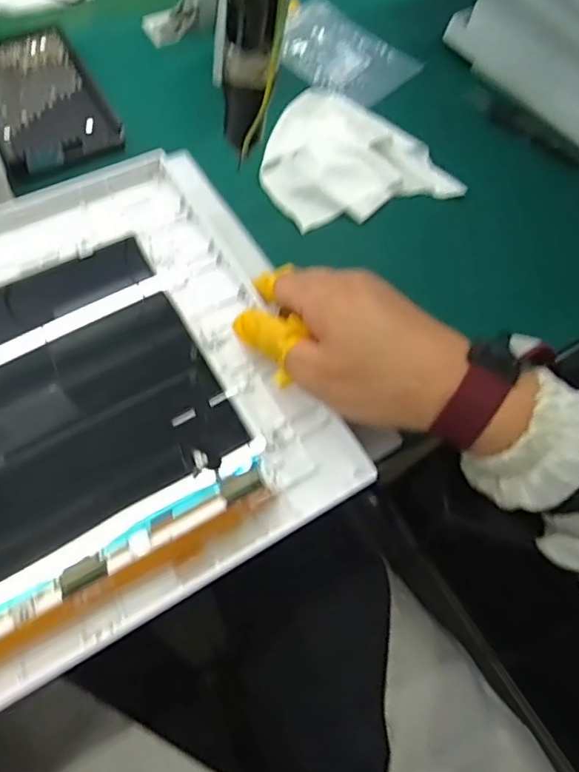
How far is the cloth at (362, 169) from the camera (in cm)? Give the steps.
Endpoints: (260, 186), (466, 186)
Real size ≈ 16.6 cm
Apparent size = 466 - 260 = 206 px
Focal length ≈ 560 px
Distance = focal length * real size / apparent size = 560 * 16.6 / 206 = 45.1 cm
